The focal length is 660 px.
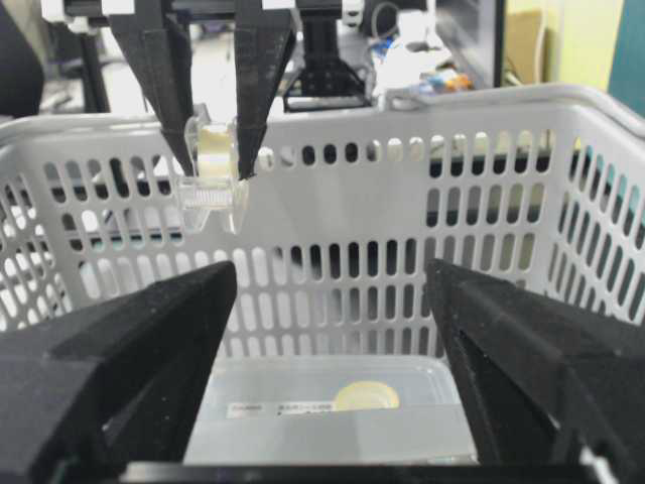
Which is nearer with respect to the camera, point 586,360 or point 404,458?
point 586,360

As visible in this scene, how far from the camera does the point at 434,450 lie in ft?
0.96

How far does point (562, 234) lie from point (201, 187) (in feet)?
0.80

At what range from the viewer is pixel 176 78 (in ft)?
0.87

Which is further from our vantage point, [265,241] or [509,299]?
[265,241]

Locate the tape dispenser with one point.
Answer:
(207, 193)

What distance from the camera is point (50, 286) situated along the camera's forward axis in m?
0.41

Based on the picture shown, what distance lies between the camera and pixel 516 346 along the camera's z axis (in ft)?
0.33

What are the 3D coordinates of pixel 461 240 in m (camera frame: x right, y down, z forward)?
(0.090, -0.007, 0.414)

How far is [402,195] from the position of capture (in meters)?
0.40

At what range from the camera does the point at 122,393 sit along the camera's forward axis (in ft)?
0.30

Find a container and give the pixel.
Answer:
(333, 404)

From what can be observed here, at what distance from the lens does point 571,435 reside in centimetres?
8.2

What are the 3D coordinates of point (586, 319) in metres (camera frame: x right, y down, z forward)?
(0.042, 0.011, 0.102)

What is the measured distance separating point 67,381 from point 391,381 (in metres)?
0.37

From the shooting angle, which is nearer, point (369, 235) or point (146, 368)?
point (146, 368)

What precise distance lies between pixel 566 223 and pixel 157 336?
348 mm

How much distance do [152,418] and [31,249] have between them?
32.1cm

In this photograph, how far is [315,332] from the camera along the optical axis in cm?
43.9

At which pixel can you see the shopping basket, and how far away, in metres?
[403, 132], 0.385 metres
